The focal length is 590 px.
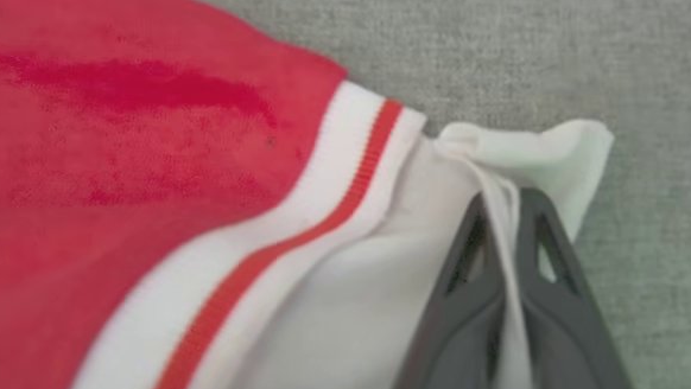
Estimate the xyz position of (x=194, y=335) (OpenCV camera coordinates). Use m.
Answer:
(-0.023, 0.023, 0.103)

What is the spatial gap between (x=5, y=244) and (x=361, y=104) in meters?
0.06

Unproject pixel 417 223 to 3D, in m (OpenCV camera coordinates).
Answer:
(0.013, 0.005, 0.103)

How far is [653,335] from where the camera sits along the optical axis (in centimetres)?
10.0

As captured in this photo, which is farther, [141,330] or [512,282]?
[141,330]

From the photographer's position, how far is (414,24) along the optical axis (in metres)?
0.12

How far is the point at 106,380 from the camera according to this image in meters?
0.11

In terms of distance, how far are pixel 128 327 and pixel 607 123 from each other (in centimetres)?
9.3

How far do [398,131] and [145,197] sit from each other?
45 millimetres

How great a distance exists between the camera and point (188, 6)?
0.392 ft

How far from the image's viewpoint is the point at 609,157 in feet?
0.35

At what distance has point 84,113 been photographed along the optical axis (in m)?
0.12

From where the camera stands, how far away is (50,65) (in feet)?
0.39

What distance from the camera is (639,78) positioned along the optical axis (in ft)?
0.36

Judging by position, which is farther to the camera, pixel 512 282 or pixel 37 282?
pixel 37 282

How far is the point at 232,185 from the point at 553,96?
63mm

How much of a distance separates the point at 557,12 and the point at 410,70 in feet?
0.11

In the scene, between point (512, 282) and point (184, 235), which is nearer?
point (512, 282)

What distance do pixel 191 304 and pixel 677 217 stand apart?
0.09m

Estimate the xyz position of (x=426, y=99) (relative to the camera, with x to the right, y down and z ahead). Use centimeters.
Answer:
(1.6, -1.9, 11.4)

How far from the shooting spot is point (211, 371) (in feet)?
0.33
